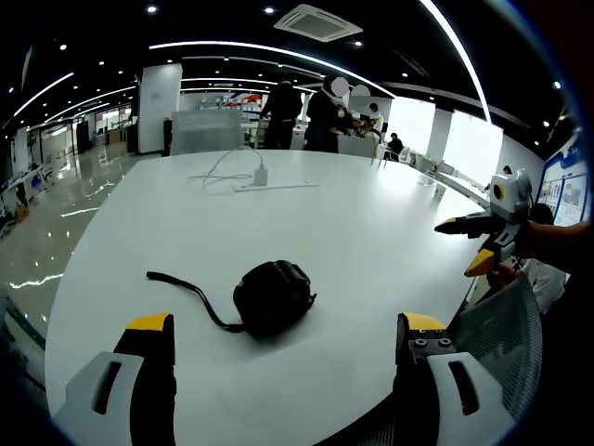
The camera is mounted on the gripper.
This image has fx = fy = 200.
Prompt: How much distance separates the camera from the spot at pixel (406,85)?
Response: 365.8 cm

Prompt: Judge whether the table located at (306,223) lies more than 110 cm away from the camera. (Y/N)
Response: N

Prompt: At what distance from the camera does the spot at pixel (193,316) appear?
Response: 21.8 cm

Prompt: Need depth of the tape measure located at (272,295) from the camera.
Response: 18.0 cm

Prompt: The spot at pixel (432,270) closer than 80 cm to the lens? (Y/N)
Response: Y

